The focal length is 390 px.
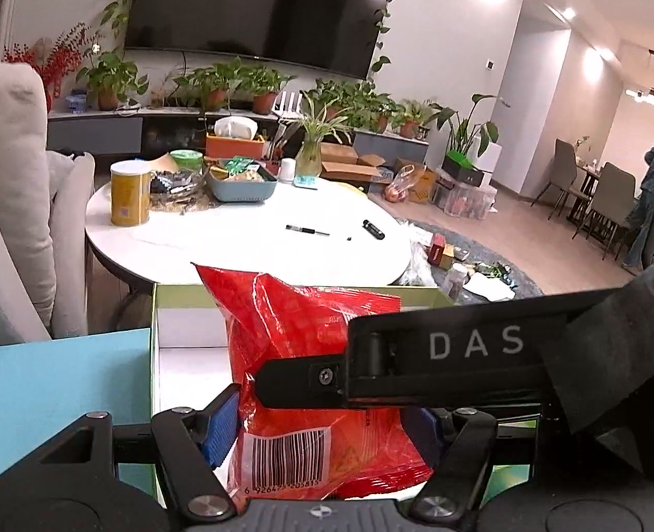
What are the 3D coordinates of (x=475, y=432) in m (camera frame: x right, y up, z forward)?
(0.037, -0.040, 0.084)

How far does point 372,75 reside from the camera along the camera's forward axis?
255.2 centimetres

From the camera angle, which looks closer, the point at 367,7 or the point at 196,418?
the point at 196,418

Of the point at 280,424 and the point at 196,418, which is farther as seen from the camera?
the point at 280,424

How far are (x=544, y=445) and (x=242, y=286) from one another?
0.358 feet

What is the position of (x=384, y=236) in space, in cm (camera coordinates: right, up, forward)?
(13.3, 7.0, 90.4)

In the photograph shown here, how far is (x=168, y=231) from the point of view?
27.96 inches

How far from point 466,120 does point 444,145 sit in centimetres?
28.5

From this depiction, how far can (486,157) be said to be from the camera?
2956 millimetres

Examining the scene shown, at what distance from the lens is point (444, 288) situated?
2.924 feet

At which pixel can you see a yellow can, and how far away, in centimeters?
[130, 191], 66.6 centimeters

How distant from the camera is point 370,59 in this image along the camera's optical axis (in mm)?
2446

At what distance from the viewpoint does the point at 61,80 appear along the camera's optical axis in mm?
1565

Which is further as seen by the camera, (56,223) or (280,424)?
(56,223)

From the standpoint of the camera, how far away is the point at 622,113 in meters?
4.02

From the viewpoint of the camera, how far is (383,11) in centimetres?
226.8

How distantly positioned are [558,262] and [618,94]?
3.58 m

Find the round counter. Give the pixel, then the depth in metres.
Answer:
(244, 235), 0.762 metres

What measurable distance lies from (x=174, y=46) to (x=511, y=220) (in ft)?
9.94
